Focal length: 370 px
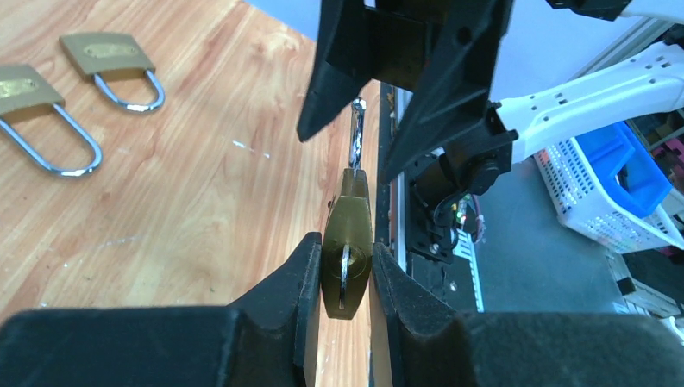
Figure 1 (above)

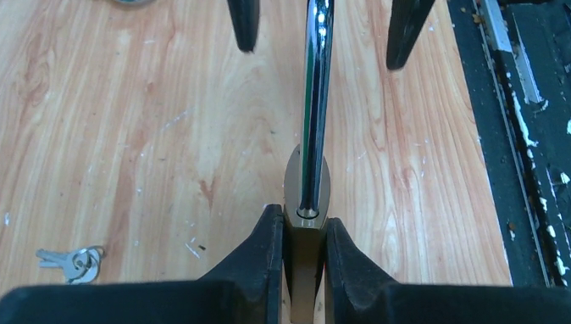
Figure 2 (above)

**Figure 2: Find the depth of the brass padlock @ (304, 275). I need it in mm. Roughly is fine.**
116

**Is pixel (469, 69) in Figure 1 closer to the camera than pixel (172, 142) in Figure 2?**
yes

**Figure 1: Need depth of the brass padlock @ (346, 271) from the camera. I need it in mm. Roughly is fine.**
116

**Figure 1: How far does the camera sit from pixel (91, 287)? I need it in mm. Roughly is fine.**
266

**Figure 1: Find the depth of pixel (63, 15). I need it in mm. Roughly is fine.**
391

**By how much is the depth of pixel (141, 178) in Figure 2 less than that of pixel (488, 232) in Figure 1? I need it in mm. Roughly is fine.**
279

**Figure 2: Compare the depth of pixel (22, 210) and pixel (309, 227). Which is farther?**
pixel (22, 210)

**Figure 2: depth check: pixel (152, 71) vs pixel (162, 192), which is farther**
pixel (152, 71)

